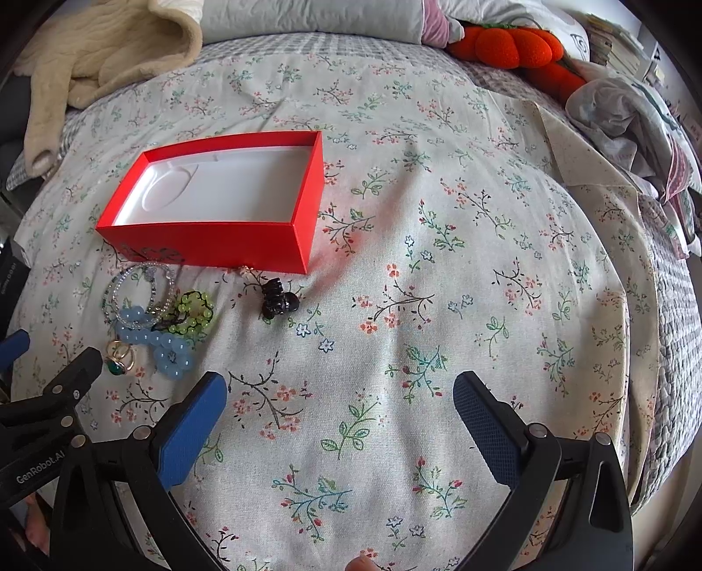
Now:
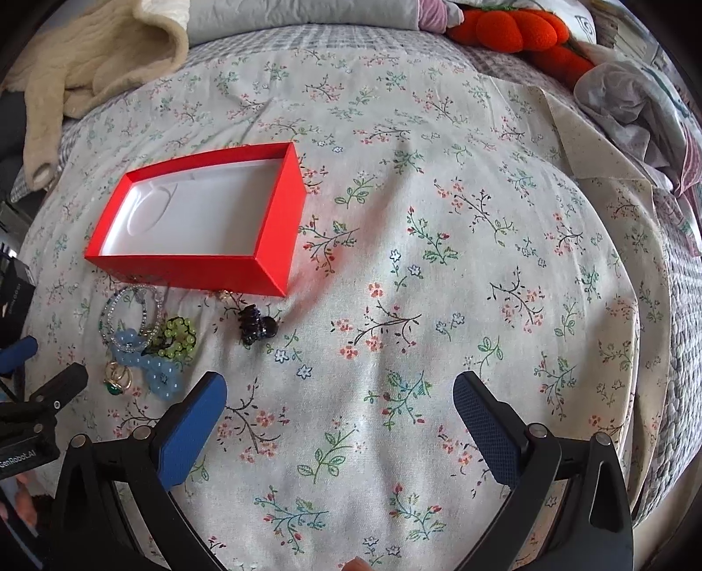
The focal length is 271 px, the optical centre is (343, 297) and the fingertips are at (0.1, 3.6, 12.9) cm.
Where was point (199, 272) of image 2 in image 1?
[225, 242]
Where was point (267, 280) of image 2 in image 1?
[296, 252]
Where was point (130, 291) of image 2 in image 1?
[139, 269]
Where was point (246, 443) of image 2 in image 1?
[267, 418]
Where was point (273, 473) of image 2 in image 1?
[295, 450]
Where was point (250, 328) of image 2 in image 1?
[275, 299]
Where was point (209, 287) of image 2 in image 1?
[227, 264]
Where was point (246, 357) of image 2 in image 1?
[266, 331]
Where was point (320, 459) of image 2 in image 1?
[345, 432]
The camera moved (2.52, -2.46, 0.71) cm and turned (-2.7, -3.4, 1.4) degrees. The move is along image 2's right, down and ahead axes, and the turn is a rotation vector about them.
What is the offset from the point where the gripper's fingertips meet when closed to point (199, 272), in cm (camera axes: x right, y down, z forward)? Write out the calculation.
In image 1: (225, 242)
Lens distortion: too large to triangulate
Depth ≈ 15.7 cm
Right of the camera ≈ -9.3 cm
Down from the camera ≈ -1.6 cm
Offset = (right, down, depth) − fingertips = (-9.3, -1.6, 15.7) − (0.1, 3.6, 12.9) = (-9.4, -5.2, 2.8) cm
Between the fingers? no
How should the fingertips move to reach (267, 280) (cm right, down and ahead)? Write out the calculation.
In image 1: (296, 252)
Lens distortion: small
Corrected for the turn = (296, 252) rotated by (2.7, 3.4, -1.4) degrees = (311, 240)
Parallax in x = 311 − 267 = 44 px
Pixels from centre = 311 − 343 = -32 px
Depth = (focal length × move right − pixels from centre × move ahead) ÷ parallax = (271 × 2.52 − (-32) × 0.71) ÷ 44 = (682.92 − (-22.72)) ÷ 44 = 705.64 ÷ 44 = 16.0 cm
Right of the camera = (x − centre x) × depth ÷ focal length = (267 − 343) × 16.0 ÷ 271 = -4.5 cm
Down from the camera = (y − centre y) × depth ÷ focal length = (280 − 297) × 16.0 ÷ 271 = -1.0 cm
Offset = (right, down, depth) − fingertips = (-4.5, -1.0, 16.0) − (0.1, 3.6, 12.9) = (-4.6, -4.6, 3.1) cm
Between the fingers? no
